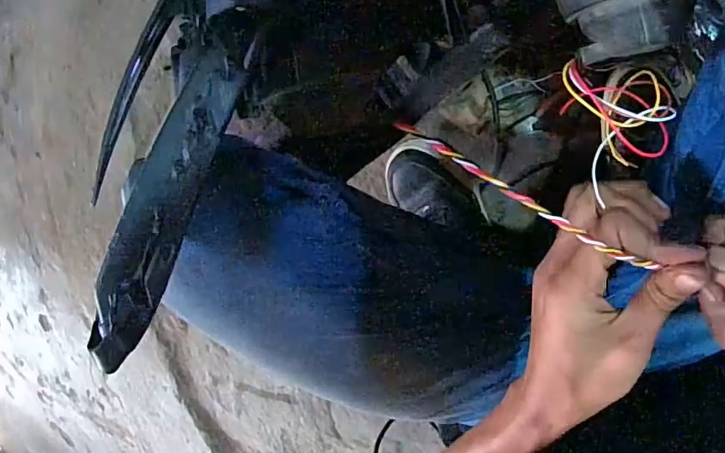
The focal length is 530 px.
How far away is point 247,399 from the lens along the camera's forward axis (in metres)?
0.970

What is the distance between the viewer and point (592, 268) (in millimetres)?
241

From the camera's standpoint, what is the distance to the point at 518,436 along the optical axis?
299 millimetres

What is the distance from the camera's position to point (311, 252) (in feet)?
1.095

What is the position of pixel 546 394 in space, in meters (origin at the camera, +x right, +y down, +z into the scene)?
(0.096, 0.098, 0.274)

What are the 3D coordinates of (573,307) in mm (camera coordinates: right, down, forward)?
(102, 43, 244)

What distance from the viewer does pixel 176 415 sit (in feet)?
3.565

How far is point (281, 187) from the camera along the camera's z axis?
0.332 m

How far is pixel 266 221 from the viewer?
32.7 centimetres

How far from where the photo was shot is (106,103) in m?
0.822

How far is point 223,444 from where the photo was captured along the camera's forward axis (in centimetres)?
106.0

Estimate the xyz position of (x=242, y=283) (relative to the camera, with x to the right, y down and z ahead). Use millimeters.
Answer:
(-77, 38, 327)
